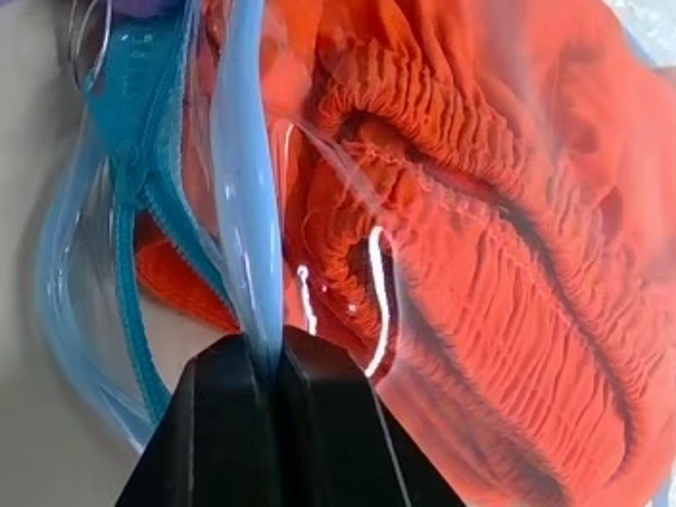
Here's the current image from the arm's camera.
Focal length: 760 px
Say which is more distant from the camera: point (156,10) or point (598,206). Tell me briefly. Checking point (156,10) against point (598,206), the farther from the camera turns out to be point (598,206).
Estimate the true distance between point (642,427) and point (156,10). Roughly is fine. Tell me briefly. A straight line from point (642,427) to point (156,10) would be 13 centimetres long.
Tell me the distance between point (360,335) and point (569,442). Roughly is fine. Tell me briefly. Measured point to point, point (360,335) and point (569,442) are 6 centimetres apart.
